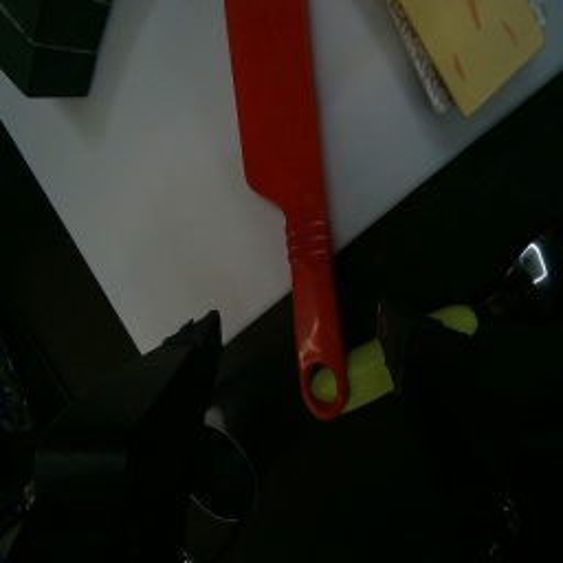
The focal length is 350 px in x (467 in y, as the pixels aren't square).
Operator: What distance is the red knife at (282, 166) from the camera at, in centimeters? Tell me briefly.
Robot: Approximately 15.5cm.
Operator: I'm trying to tell which is farther from the camera, the spot at pixel (82, 302) or the spot at pixel (269, 212). Answer in a sentence.
Robot: That would be the spot at pixel (82, 302).
Operator: Between the spot at pixel (295, 106) and the spot at pixel (333, 390), which is nearer the lens? Answer in a sentence.
Robot: The spot at pixel (295, 106) is closer to the camera.
Operator: which is deeper the white board at (157, 201) or the spot at pixel (18, 405)
Tell me briefly.
Robot: The spot at pixel (18, 405).
